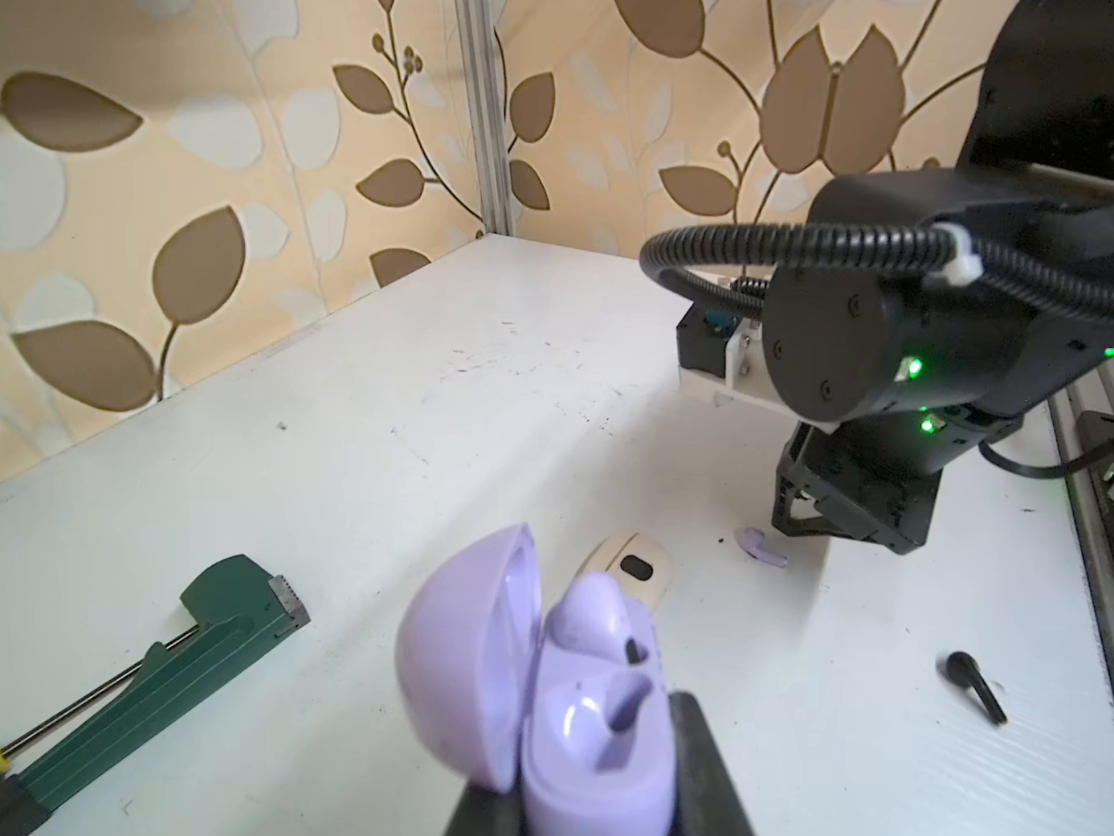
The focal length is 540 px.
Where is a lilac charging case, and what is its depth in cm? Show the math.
Position in the image: (540, 714)
Edge pixels: (471, 780), (656, 643)
Apparent span = sqrt((656 - 471)^2 + (780 - 643)^2) = 230 px
Actual span: about 3.4 cm
Depth = focal length * actual span / apparent span = 540 * 3.4 / 230 = 8.0 cm
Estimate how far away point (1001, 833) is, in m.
0.219
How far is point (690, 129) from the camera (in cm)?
67.3
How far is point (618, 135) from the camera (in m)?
0.720
